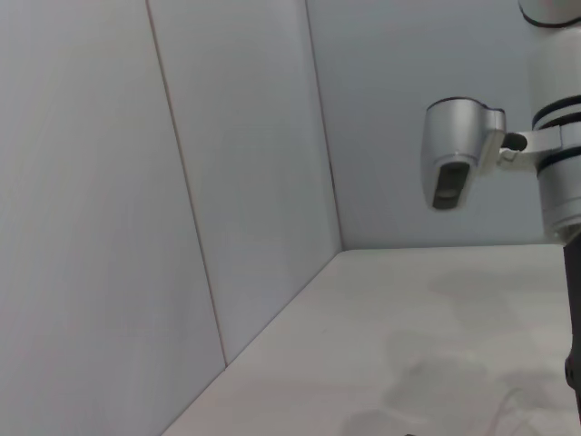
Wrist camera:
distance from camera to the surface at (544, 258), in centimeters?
75.9 centimeters.
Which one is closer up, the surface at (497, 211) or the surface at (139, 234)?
The surface at (139, 234).
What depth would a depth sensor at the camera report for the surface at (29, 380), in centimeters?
37.8 centimeters.
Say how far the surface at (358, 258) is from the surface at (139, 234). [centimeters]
47.6 centimeters.
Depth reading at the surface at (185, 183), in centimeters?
54.9 centimeters.
